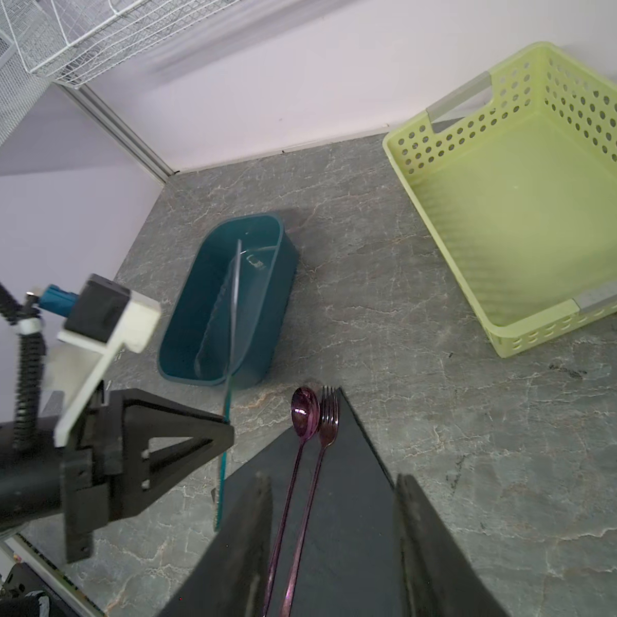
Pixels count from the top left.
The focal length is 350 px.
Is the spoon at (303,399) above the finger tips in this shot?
yes
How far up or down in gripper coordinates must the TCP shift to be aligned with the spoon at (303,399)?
down: 7.5in
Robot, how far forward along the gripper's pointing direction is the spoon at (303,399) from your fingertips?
9.6in
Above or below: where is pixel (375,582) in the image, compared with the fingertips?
below
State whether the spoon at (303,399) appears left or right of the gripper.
left
